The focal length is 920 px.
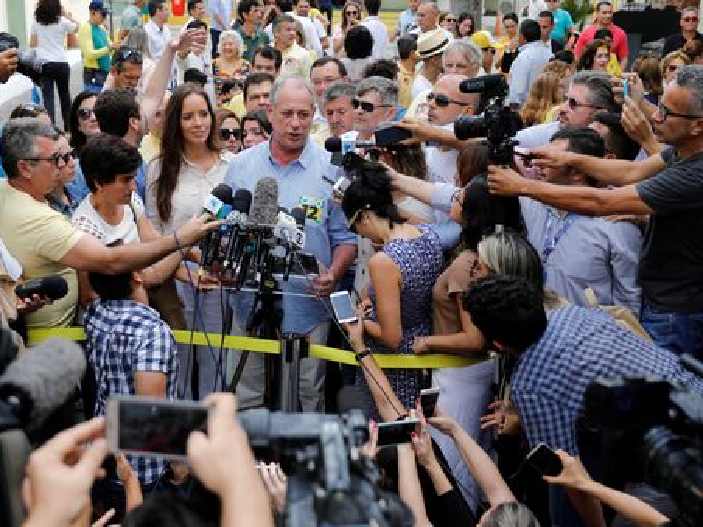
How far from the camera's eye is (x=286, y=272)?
14.0 ft

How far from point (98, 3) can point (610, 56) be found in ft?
21.7

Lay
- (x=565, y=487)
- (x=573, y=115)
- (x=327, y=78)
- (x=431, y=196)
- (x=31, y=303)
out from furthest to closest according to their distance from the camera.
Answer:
(x=327, y=78) > (x=573, y=115) > (x=431, y=196) > (x=31, y=303) > (x=565, y=487)

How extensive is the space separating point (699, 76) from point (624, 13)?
13305mm

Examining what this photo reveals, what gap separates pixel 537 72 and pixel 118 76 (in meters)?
4.49

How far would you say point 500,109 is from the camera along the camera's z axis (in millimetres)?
4103

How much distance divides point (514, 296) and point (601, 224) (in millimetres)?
1192

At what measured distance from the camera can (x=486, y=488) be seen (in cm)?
344

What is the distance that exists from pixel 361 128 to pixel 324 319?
1.44 meters

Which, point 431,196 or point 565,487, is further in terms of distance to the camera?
point 431,196

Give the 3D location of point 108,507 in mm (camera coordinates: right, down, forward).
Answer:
(-961, 964, 3587)

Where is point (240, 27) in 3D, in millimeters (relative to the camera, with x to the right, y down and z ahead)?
(-1623, -3449, 13310)

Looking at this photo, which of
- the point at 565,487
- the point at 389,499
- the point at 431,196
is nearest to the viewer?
the point at 389,499

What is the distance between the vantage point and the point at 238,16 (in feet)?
43.4

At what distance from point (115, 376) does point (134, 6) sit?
12059mm

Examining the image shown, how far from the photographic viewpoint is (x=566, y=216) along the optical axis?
4430 mm

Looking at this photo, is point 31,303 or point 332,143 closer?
point 31,303

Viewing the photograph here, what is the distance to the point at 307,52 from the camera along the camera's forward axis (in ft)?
34.4

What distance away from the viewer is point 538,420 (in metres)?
3.41

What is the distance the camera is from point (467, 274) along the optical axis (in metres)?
4.08

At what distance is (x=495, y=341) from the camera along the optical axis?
3.47 metres

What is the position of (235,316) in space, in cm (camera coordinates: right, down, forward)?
(-65, 30, 511)

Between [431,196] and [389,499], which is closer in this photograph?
[389,499]
